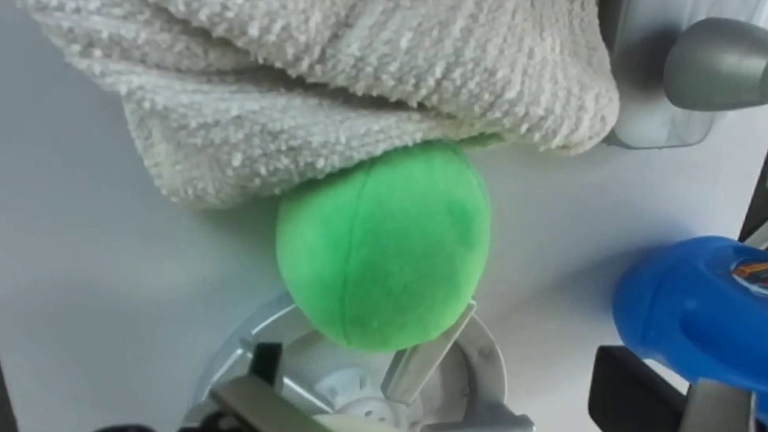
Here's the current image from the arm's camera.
> Let's figure out how wide the green plush toy at (382, 227) is.
Around 0.060 m.
> Of the blue bottle at (723, 306) and the off-white cloth at (274, 85), which is a longer way from the camera?
The blue bottle.
> How far is the green plush toy at (382, 227) to the off-white cloth at (274, 85)?
Around 0.044 m.
> Need depth of the green plush toy at (382, 227) from the camera.
Around 0.149 m.
